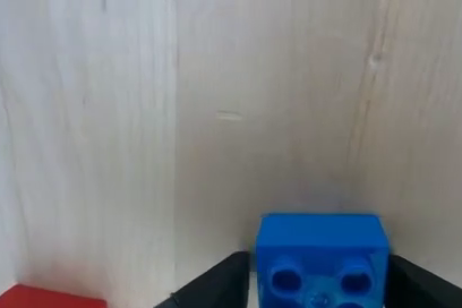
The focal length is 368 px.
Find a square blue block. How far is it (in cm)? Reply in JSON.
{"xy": [319, 284], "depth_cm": 8.8}
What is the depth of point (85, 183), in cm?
10.4
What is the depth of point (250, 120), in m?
0.093
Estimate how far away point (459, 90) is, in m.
0.087
